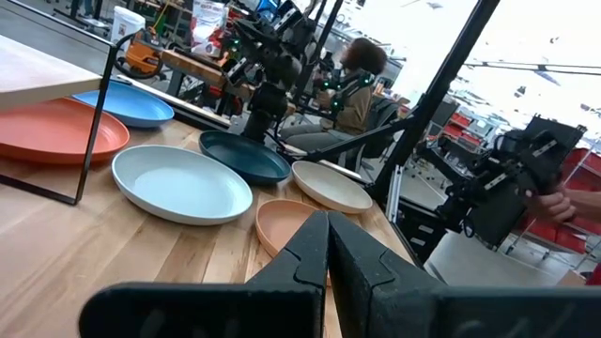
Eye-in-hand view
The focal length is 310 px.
Of the pair the spot at (157,220) and the spot at (130,118), the one farther out is the spot at (130,118).
Along the camera's viewing axis, the spot at (35,313) is 0.22 m out.
In this photo, of the spot at (43,222) and the spot at (181,64), the more distant one is the spot at (181,64).
Straight-line distance, the spot at (157,220) to the spot at (186,130): 0.36 m.
